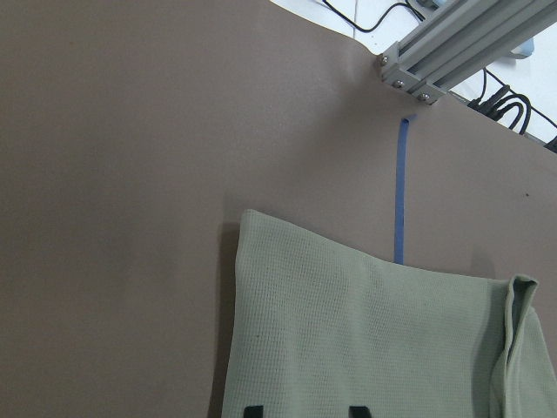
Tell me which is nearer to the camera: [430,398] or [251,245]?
[251,245]

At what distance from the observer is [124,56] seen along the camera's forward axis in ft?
0.903

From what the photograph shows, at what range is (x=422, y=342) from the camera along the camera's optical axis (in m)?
0.326

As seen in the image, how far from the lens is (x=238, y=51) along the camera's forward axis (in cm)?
32.1

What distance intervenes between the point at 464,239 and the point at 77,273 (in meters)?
0.330

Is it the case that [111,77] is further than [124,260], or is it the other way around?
[111,77]

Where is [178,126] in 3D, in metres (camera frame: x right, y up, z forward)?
(-0.069, 0.058, 0.280)

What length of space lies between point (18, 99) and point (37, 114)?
1.3 cm

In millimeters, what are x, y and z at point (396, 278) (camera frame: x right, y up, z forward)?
(96, -55, 331)

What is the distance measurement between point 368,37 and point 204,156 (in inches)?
15.56

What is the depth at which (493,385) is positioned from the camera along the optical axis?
0.352 m

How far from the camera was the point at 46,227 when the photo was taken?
0.741 feet

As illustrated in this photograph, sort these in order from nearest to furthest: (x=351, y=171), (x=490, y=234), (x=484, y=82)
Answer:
(x=351, y=171), (x=490, y=234), (x=484, y=82)

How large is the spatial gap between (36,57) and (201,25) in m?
0.119

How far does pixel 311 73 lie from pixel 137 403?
0.918 ft

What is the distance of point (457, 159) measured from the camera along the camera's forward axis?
41.2 cm

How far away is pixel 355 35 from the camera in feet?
1.832

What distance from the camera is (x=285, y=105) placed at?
328mm

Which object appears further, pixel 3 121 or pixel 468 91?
pixel 468 91

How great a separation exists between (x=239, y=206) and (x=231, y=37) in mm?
140

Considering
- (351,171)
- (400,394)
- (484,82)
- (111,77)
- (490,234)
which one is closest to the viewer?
(111,77)

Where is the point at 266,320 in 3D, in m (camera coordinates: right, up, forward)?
(-0.008, -0.070, 0.262)

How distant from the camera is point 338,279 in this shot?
0.992 feet
